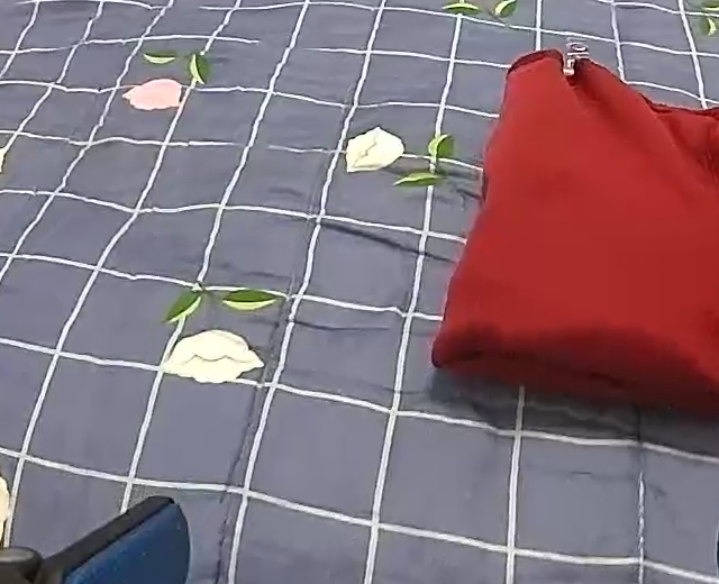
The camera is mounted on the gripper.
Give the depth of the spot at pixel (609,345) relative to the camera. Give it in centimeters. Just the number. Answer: 41.9
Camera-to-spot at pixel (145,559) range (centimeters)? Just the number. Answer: 12.1
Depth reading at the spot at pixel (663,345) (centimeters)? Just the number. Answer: 40.9
